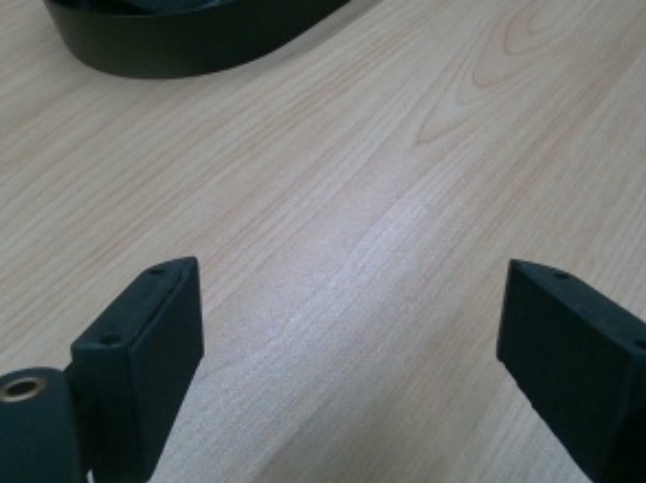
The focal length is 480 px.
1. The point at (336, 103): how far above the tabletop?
0.0 inches.
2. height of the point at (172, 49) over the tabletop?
0.6 inches.
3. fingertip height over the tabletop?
1.3 inches.
